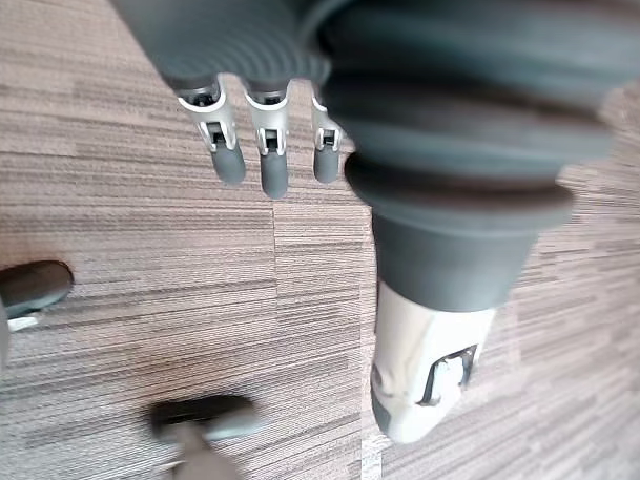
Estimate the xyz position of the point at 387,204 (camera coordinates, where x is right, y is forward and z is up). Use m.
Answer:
(0.015, 0.069, 0.008)

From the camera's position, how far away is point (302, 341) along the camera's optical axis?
638 millimetres

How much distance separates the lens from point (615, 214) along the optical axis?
53.80 inches

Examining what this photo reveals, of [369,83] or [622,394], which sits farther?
[622,394]

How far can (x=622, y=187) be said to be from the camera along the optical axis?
4.659ft

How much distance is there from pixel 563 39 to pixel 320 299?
0.633 metres

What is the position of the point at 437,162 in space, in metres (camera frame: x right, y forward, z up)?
(0.022, 0.061, 0.015)

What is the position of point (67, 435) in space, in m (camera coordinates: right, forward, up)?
(-0.375, 0.473, -0.291)

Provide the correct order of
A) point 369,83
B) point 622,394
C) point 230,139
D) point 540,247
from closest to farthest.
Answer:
point 369,83 → point 230,139 → point 540,247 → point 622,394

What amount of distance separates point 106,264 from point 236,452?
39.9 centimetres

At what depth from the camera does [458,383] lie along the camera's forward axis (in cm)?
9.6

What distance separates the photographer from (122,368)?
1.662ft

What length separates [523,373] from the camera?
0.994 m

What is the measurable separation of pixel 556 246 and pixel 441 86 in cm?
134.5

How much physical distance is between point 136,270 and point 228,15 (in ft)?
1.770

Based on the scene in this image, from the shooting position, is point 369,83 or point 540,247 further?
point 540,247

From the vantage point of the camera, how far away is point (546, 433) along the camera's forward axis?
104.6 cm

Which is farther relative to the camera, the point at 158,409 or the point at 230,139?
the point at 158,409

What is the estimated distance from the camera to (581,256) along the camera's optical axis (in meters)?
1.209

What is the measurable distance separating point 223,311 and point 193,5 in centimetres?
55.9

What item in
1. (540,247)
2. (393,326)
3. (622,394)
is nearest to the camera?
(393,326)

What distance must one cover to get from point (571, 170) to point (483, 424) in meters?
0.976

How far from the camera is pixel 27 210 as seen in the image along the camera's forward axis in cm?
46.1
